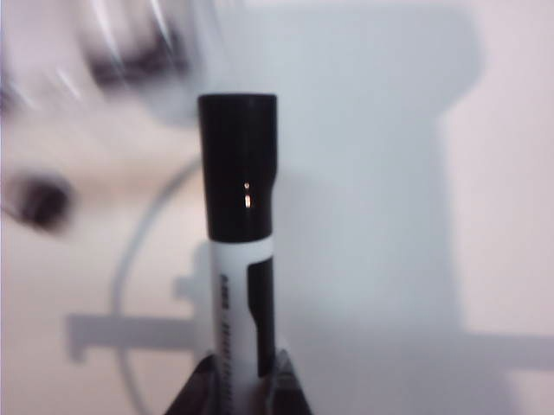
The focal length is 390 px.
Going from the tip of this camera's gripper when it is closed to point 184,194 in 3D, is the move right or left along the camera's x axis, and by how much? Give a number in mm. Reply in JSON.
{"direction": "left", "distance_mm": 23}

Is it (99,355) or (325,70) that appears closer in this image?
(325,70)

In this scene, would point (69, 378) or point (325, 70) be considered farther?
point (69, 378)

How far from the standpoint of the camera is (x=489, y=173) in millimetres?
118

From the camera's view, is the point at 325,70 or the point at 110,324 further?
the point at 110,324

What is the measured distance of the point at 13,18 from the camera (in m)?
0.117

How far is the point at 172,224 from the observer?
0.426ft

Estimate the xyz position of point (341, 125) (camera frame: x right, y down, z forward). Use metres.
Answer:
(0.018, -0.024, 0.119)

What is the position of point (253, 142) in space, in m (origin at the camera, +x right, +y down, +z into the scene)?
(-0.006, -0.013, 0.079)

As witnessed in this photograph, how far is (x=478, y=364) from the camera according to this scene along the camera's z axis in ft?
0.433

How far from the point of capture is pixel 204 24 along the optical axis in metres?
0.114

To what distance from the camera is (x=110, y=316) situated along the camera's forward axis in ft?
0.454

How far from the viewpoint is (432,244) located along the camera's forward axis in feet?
0.409

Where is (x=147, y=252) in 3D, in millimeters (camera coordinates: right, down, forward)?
(-45, 16, 133)

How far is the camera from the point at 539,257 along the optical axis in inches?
4.84

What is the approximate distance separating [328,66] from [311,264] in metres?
0.062

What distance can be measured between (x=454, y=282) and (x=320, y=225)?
1.84 inches

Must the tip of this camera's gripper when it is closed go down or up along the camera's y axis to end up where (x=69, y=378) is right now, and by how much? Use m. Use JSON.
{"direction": "down", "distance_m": 0.026}

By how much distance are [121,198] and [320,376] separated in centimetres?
9.1

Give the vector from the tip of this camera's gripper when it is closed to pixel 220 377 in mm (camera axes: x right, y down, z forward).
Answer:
(-4, -1, -12)

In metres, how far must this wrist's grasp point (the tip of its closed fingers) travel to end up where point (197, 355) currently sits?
0.050

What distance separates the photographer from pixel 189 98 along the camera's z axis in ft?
0.395

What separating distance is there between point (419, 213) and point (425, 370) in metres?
0.055

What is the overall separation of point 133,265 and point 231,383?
0.219ft

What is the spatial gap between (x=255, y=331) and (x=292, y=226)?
1.93 inches
